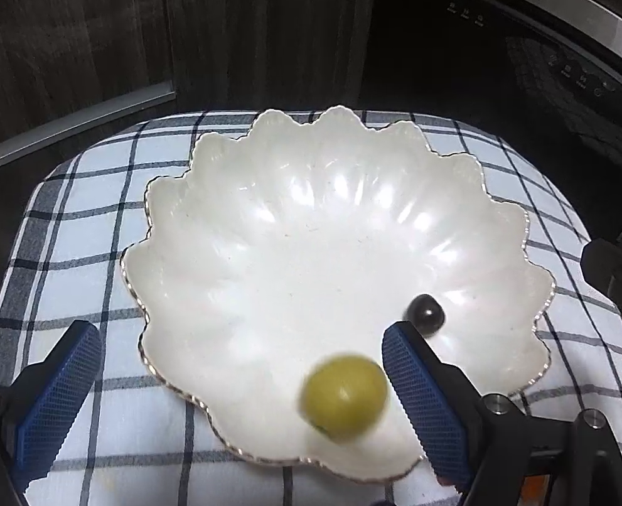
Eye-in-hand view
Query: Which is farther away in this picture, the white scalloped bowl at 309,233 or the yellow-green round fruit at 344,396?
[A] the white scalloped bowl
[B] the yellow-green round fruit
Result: A
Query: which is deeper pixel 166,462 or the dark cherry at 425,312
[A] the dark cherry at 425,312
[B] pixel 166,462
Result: A
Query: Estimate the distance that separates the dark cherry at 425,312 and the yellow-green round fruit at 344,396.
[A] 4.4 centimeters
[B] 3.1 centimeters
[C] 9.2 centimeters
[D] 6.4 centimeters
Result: C
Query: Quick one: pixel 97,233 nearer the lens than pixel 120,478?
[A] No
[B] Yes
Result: A
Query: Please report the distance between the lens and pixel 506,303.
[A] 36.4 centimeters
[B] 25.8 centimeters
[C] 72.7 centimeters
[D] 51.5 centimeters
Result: B
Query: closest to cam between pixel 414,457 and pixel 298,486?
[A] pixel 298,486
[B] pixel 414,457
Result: B
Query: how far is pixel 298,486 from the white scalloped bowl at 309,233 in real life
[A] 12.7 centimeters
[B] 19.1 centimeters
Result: B
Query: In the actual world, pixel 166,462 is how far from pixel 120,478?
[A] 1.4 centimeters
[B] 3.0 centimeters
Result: B
